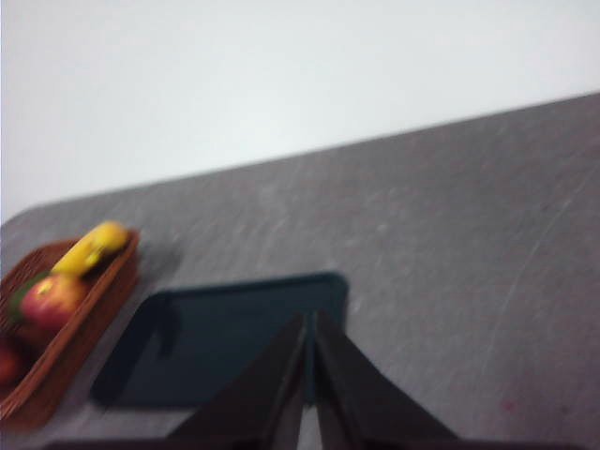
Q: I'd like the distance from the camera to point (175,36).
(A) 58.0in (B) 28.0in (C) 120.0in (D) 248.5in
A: B
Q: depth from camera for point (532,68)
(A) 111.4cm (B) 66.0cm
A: B
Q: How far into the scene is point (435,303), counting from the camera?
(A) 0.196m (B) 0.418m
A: B
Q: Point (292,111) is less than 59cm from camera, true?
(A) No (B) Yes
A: A
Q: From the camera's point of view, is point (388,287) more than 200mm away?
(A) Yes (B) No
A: A
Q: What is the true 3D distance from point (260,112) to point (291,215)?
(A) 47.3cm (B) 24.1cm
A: B
